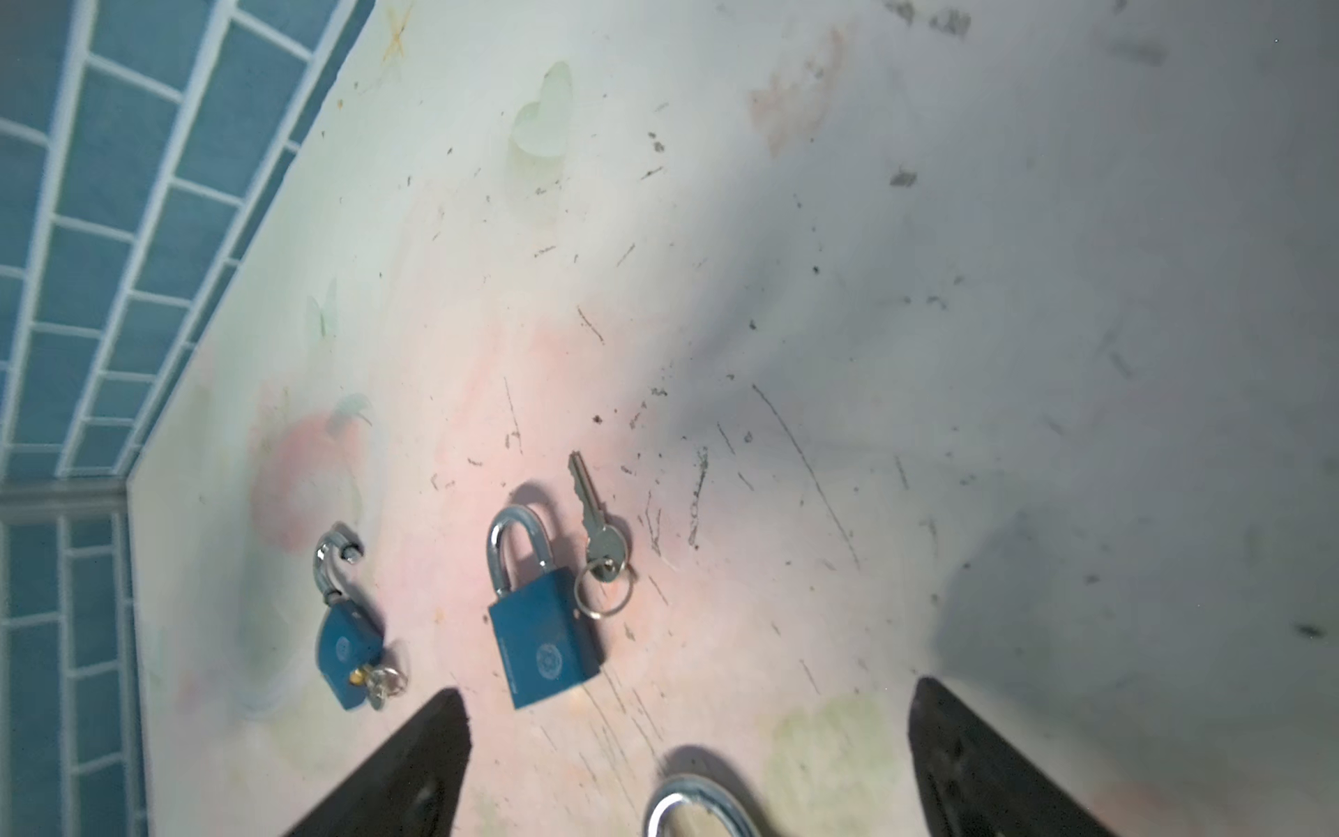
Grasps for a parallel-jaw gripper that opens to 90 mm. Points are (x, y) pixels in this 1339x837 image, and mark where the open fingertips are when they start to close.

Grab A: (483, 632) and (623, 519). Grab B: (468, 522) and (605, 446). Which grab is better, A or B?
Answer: A

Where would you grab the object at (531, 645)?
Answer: [[486, 622], [637, 573]]

